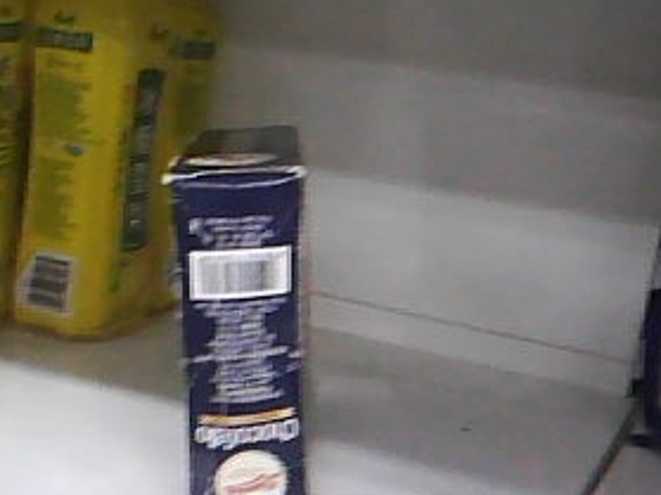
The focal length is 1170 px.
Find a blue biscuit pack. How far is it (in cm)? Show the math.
Pixel: (240, 181)
Edge pixels: (184, 329), (303, 328)
Size in the image = √((303 - 184)² + (329 - 328)²) = 119 px
True size ≈ 3.8 cm
Depth = focal length × true size / size in the image = 1170 × 3.8 / 119 = 37.4 cm
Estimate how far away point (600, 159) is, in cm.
61.5
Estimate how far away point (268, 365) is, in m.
0.379
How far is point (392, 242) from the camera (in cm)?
66.4
